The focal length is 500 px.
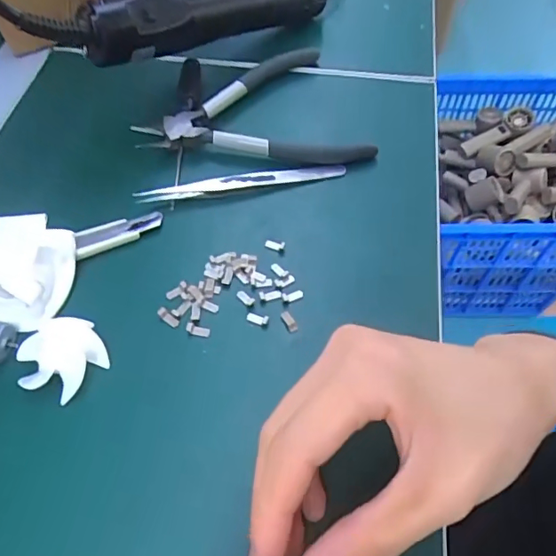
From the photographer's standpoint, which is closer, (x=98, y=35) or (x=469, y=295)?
(x=98, y=35)

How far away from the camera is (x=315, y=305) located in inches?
10.80

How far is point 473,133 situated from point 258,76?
0.814 meters

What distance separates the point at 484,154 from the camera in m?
1.011

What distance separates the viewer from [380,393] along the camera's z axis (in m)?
0.170

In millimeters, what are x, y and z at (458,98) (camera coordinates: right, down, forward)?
(370, -368, 1026)

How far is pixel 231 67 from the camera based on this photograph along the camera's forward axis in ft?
1.233

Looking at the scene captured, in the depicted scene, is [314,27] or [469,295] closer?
[314,27]

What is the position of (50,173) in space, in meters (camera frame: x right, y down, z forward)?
(-0.188, -0.086, 0.414)

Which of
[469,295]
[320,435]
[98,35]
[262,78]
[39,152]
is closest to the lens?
[320,435]

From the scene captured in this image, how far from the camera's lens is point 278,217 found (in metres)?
0.298

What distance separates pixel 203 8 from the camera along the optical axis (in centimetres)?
31.6

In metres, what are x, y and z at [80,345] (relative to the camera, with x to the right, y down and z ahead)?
(-0.099, 0.034, 0.251)

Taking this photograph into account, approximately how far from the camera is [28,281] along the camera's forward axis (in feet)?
0.852

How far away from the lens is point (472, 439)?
0.574 feet

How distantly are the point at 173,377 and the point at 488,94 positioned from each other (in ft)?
3.297

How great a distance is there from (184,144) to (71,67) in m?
0.115

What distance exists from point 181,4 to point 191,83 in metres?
0.087

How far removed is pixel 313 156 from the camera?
1.041ft

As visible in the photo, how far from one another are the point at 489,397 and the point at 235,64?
0.299 meters

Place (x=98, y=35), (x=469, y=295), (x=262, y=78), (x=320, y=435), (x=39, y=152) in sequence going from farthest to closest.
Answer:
(x=469, y=295)
(x=39, y=152)
(x=262, y=78)
(x=98, y=35)
(x=320, y=435)

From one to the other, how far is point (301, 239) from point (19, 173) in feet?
0.867

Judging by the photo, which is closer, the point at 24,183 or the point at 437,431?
the point at 437,431
